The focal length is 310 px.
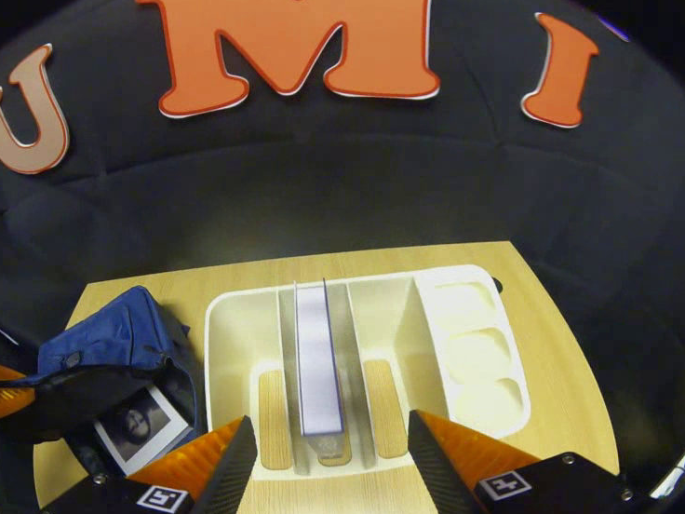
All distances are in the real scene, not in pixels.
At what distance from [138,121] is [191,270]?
0.395m

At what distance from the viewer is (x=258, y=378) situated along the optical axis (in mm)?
404

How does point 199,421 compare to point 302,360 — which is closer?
point 302,360

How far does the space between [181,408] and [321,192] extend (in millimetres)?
426

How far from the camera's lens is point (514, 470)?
0.060 meters

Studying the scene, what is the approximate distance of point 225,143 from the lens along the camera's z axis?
0.364 m

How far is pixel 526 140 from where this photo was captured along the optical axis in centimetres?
39.7

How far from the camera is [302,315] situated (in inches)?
9.67

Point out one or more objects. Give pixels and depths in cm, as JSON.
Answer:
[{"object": "bookshelf", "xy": [455, 362], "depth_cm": 28.4}]

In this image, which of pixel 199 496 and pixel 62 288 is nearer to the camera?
pixel 199 496

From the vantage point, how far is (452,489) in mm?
64

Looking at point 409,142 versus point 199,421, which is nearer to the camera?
point 199,421

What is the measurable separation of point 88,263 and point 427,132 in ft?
2.333

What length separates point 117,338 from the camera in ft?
1.187

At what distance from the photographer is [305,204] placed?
0.489 meters

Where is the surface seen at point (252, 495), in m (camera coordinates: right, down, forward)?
(-0.116, 0.363, 0.266)

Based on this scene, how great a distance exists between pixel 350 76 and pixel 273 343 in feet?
1.372

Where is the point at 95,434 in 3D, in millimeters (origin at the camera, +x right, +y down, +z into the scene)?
(-377, 292, 254)
